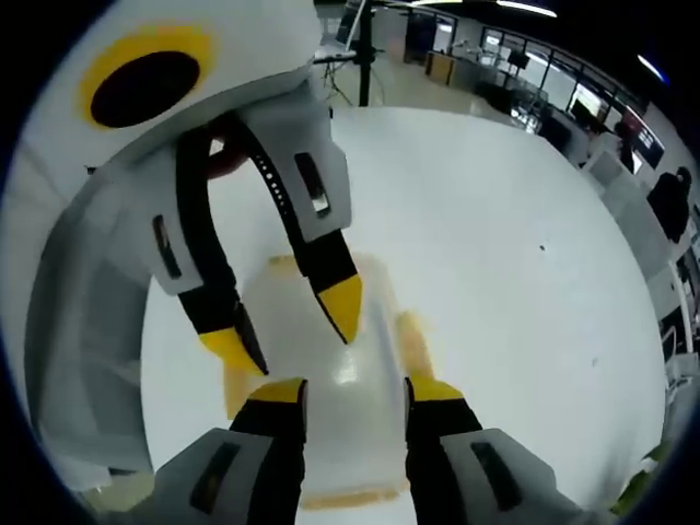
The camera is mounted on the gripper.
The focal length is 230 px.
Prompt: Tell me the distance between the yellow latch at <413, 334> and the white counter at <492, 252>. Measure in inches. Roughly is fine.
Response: 7 in

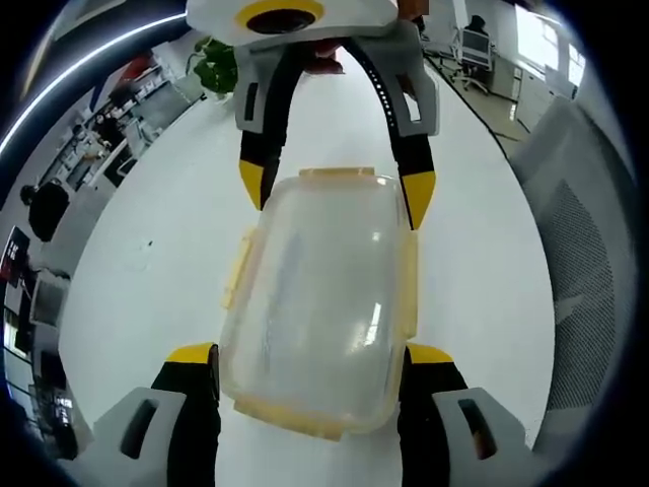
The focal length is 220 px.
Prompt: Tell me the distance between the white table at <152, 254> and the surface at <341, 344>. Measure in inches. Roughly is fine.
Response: 14 in

